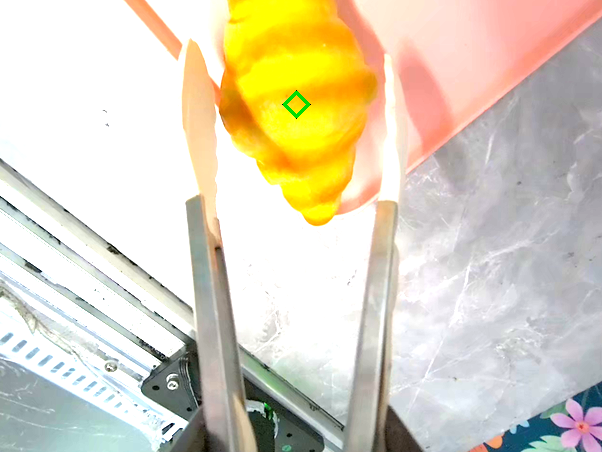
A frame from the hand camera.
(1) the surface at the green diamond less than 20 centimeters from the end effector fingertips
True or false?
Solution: true
